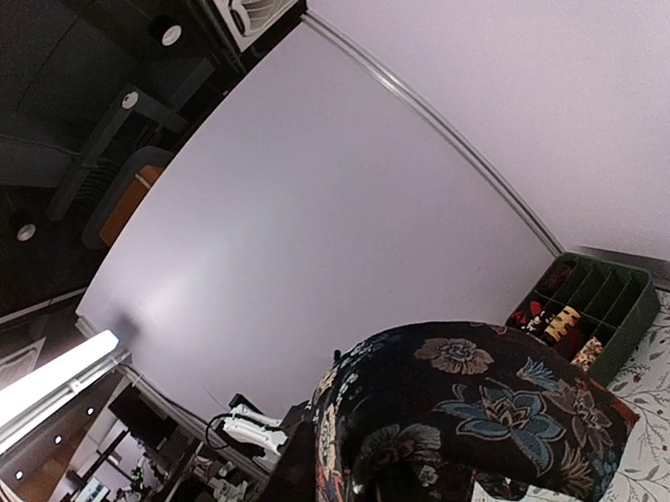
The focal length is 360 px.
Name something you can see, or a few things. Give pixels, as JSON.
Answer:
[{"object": "tie", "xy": [482, 408]}]

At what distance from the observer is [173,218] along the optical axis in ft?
2.713

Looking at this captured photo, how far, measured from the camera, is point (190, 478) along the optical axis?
920 mm

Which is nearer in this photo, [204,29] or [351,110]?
[351,110]

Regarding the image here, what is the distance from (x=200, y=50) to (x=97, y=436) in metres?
4.244

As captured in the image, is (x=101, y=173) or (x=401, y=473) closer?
(x=401, y=473)

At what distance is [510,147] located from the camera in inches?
25.65

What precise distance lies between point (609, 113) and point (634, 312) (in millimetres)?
321

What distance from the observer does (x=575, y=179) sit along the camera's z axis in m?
0.551

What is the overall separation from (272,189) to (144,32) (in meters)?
2.622

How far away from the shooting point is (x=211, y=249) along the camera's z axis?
837 millimetres

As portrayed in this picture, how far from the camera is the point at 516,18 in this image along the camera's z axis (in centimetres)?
35.9

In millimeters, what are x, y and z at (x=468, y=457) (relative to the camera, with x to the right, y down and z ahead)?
(35, 55, 79)

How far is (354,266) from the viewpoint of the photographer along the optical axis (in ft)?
2.776

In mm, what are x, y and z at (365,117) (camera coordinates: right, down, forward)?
(69, -310, 806)

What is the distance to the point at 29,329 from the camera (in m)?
2.632

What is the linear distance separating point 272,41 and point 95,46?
64.78 inches

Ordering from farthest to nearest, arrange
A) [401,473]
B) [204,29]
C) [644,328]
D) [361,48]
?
[204,29]
[361,48]
[644,328]
[401,473]
